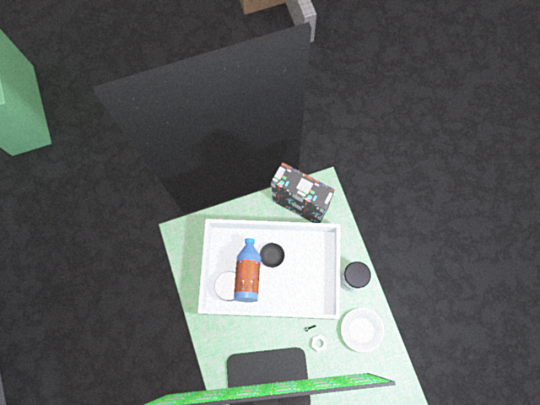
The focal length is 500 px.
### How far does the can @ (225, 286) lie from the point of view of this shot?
The camera is 1.42 m from the can @ (225, 286).

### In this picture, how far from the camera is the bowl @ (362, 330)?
The camera is 1.41 m from the bowl @ (362, 330).

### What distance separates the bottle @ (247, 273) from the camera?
It's about 1.36 m away.

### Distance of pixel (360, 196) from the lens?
That's 2.41 m.

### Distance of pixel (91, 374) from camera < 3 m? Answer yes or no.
Yes

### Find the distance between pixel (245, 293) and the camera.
Looks like 1.34 m.

